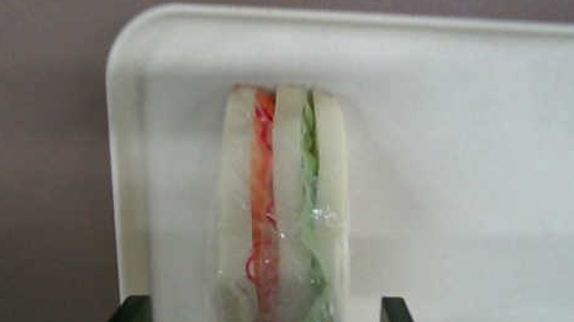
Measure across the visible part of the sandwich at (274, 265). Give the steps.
True span ≈ 4.7 cm
Opposite edges: (215, 266), (348, 265)
Span in the image = sqrt((348 - 215)^2 + (266 - 265)^2) = 133 px
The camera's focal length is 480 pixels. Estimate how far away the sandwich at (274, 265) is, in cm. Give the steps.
Depth = focal length * true span / span in the image = 480 * 4.7 / 133 = 17.0 cm
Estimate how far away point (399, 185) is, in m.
0.22
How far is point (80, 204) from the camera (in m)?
0.24
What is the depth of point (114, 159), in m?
0.22
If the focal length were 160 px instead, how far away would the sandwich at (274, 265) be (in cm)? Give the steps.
Depth = focal length * true span / span in the image = 160 * 4.7 / 133 = 5.7 cm
